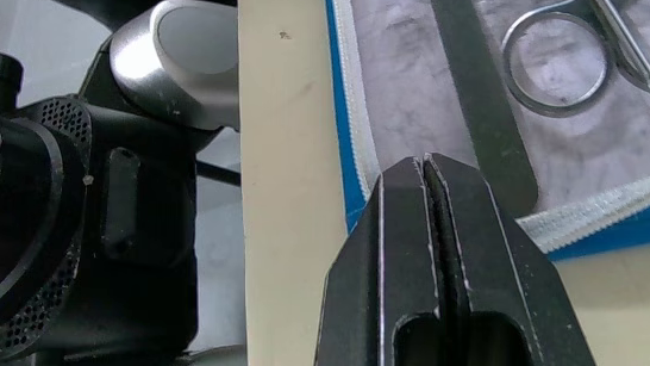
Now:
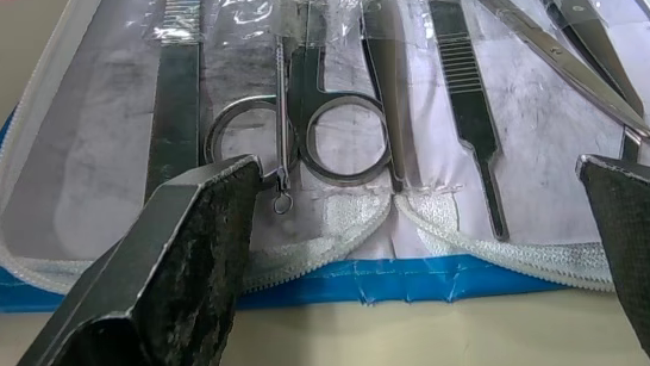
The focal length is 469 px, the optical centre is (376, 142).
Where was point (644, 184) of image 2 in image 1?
on the gripper
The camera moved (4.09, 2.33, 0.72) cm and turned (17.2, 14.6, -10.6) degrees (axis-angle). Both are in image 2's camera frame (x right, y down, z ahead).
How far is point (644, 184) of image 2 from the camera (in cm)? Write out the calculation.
In image 1: it moves with the camera, so can't triangulate
Depth by eye ≈ 7.6 cm
